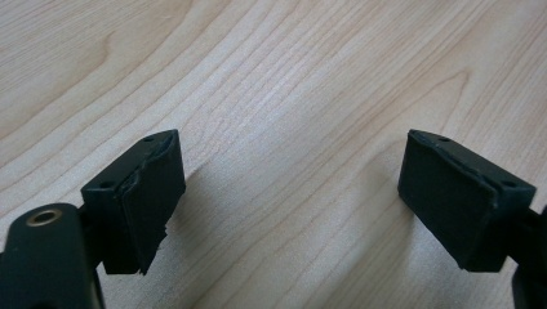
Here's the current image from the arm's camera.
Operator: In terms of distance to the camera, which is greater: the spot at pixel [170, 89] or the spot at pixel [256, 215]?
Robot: The spot at pixel [170, 89].
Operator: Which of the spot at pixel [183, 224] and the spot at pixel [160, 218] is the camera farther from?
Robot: The spot at pixel [183, 224].
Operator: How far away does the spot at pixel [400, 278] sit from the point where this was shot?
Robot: 90 mm.
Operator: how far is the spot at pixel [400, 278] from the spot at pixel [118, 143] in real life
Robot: 112 mm.
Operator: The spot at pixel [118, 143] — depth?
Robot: 108 mm.
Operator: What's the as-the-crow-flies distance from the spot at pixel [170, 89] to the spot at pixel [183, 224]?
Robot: 58 mm.
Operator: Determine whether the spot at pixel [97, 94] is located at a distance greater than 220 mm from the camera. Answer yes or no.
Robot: No.
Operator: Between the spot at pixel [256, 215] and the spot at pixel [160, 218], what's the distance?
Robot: 33 mm.
